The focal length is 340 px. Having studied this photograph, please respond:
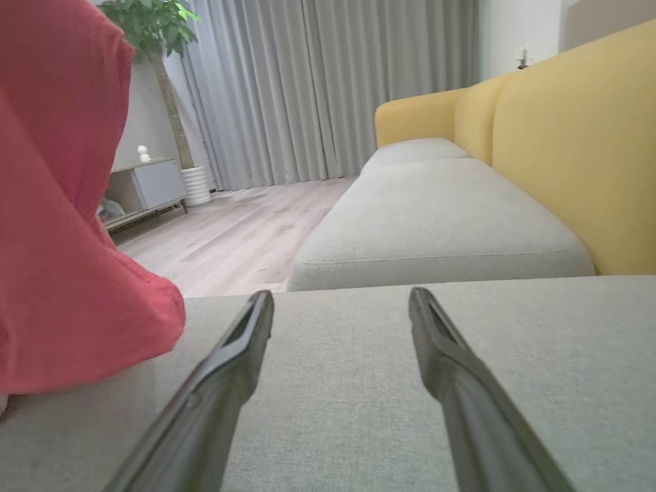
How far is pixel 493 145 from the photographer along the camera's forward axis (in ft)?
4.675

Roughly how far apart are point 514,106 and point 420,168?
13.90 inches

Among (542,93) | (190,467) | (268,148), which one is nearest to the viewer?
(190,467)

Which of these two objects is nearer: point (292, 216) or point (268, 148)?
point (292, 216)

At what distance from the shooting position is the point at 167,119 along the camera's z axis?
3.373 m

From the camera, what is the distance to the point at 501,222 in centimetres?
64.0

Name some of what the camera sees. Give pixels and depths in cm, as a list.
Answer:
- hanging garment (28,204): 19.3 cm
- low cabinet (145,188): 259.1 cm
- yellow backrest (637,151): 47.8 cm
- potted plant (152,27): 288.4 cm

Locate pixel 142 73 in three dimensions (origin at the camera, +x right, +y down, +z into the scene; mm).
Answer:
(-1635, -1518, 3093)

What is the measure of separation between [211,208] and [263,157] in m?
0.963

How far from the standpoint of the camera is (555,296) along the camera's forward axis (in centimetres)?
34.3

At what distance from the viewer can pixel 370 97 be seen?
11.142ft

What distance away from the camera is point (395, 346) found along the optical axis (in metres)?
0.290

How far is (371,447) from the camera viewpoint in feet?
0.657

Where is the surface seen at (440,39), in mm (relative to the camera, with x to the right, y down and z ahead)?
(1007, -1842, 3109)

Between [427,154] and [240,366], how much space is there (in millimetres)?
1837

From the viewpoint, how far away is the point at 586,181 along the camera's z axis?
0.616 m

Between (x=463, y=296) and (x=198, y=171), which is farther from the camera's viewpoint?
(x=198, y=171)

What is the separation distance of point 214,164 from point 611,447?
4186 mm
